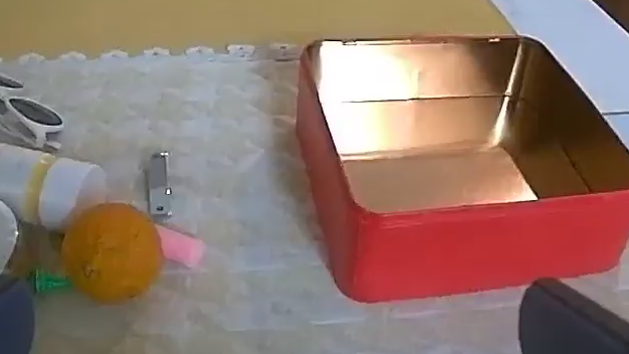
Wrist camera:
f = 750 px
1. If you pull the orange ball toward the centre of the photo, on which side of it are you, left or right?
right
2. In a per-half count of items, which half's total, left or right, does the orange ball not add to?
right
